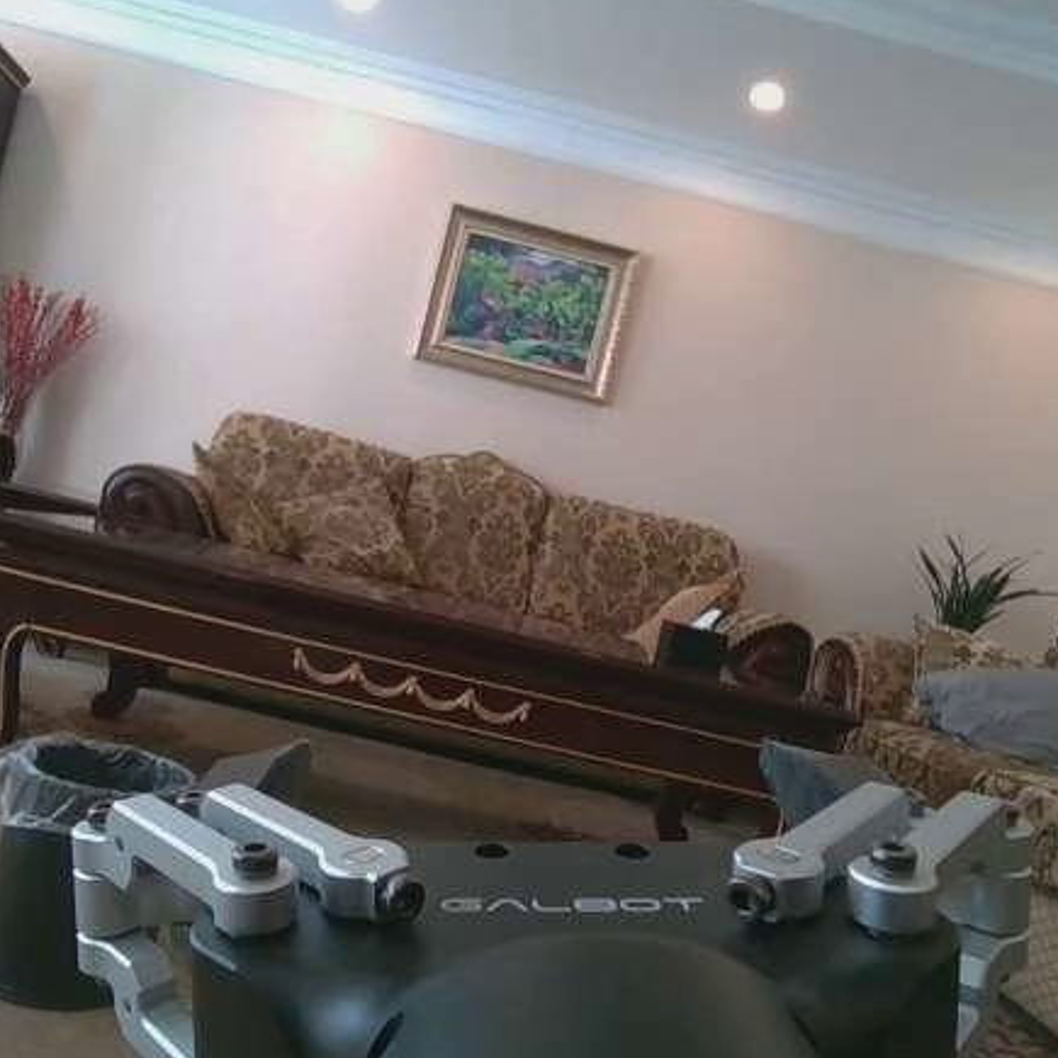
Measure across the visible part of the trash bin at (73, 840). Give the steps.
Physical size ≈ 32.9 cm
Opposite edges: (42, 1009), (92, 743)
Apparent size = sqrt((92 - 42)^2 + (1009 - 743)^2) = 271 px
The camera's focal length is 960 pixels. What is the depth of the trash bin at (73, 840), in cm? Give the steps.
Depth = focal length * physical size / apparent size = 960 * 32.9 / 271 = 116.5 cm
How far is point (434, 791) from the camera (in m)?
2.510
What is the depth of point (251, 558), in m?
2.150
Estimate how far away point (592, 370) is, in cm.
388.3
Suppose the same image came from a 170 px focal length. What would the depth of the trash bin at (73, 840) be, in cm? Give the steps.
Depth = focal length * physical size / apparent size = 170 * 32.9 / 271 = 20.6 cm
